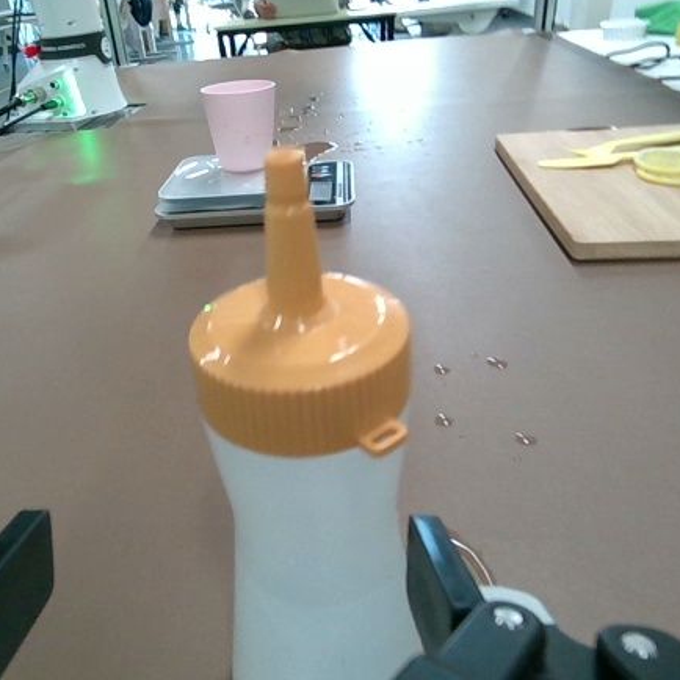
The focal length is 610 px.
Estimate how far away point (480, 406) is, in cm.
34.8
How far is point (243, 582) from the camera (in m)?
0.174
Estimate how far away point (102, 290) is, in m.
0.518
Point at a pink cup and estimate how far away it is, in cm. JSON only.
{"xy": [237, 122], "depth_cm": 60.7}
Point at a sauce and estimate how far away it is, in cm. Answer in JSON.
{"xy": [301, 383], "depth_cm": 12.3}
